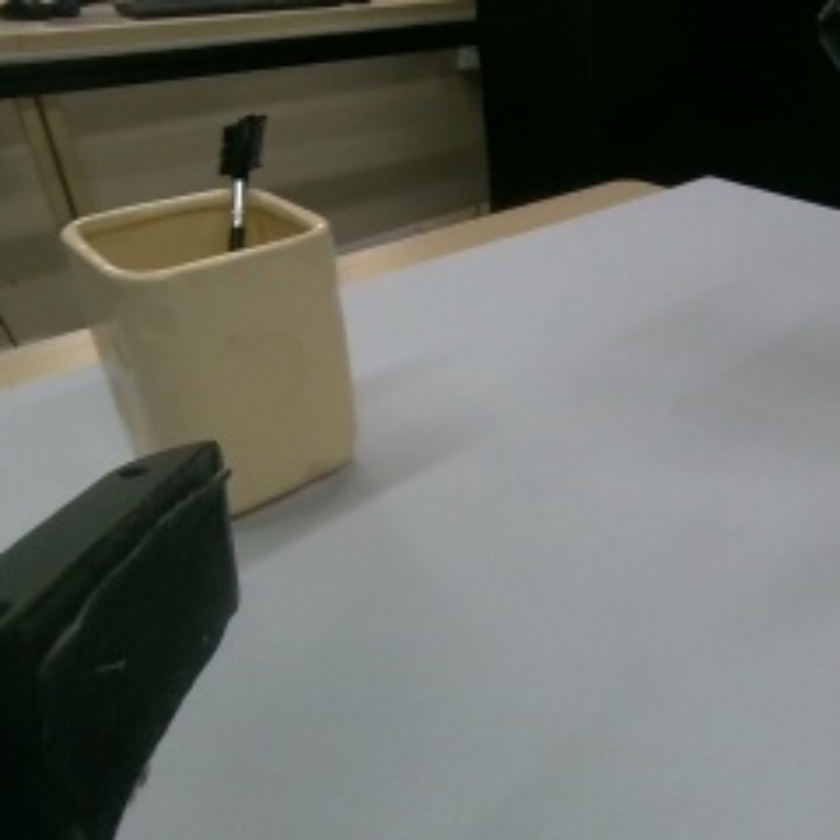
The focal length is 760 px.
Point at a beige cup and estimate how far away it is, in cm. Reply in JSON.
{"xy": [215, 320], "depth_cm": 26.1}
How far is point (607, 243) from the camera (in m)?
0.57
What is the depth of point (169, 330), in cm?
25.4
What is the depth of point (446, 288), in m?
0.50
